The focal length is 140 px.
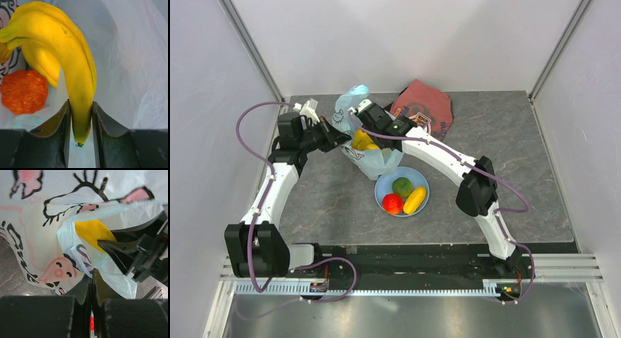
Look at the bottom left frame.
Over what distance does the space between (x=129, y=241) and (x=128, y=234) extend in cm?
1.2

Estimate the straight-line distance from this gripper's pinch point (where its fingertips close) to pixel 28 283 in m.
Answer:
0.225

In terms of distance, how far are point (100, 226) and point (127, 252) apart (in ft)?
0.272

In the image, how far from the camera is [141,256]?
156 mm

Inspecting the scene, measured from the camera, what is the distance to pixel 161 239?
0.476 feet

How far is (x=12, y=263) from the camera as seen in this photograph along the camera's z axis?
11.94 inches

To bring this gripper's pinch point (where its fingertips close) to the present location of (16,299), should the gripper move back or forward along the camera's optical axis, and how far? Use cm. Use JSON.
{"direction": "back", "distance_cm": 11.4}

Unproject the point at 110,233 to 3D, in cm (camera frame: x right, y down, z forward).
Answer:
(4.6, -3.7, 24.0)

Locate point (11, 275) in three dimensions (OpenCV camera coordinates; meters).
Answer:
(-0.154, 0.045, 0.300)

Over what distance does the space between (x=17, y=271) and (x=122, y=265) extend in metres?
0.226

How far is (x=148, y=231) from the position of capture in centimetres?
18.4

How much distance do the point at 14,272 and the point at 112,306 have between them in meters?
0.315

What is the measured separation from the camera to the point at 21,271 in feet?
1.030

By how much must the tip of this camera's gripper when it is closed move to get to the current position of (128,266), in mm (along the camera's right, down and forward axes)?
(61, 0, 64)

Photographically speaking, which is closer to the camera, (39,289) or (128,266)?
(128,266)

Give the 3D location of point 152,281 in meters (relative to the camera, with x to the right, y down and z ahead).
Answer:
(0.404, 0.160, 0.779)

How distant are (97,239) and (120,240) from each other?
0.134 feet

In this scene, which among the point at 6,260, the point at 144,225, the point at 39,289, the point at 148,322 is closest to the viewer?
the point at 148,322

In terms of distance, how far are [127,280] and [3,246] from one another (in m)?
0.260

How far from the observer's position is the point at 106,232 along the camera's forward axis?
0.241m

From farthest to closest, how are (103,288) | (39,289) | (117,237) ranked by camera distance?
1. (39,289)
2. (117,237)
3. (103,288)

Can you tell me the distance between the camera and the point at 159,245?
145mm

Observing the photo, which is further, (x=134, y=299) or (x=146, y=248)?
(x=146, y=248)

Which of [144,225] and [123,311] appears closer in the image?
[123,311]

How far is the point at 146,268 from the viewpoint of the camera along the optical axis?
14.5 cm

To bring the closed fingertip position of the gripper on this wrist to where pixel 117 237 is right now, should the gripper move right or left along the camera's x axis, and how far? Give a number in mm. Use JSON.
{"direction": "right", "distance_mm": 51}

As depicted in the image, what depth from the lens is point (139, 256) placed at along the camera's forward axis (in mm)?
158
